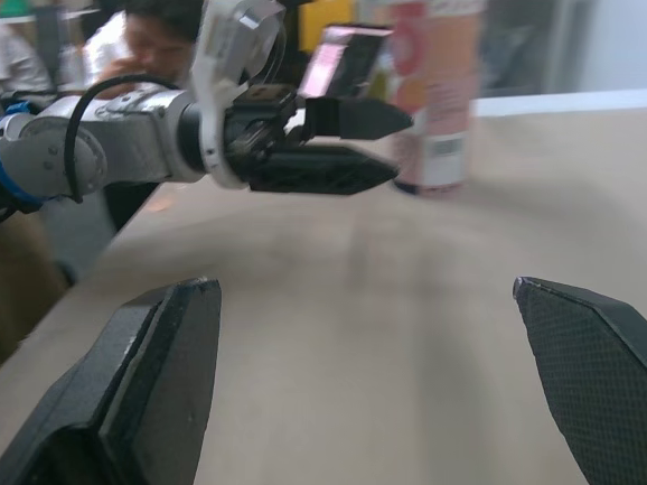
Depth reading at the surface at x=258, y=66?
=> From the viewpoint of this photo, the surface at x=258, y=66 is 263 millimeters away.
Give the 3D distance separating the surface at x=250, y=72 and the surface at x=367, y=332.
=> The segment joining the surface at x=250, y=72 and the surface at x=367, y=332 has a length of 165 millimeters.
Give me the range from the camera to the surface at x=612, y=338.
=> Looking through the camera, the surface at x=612, y=338 is about 67 millimeters away.
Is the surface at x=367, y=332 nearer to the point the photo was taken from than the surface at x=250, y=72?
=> Yep
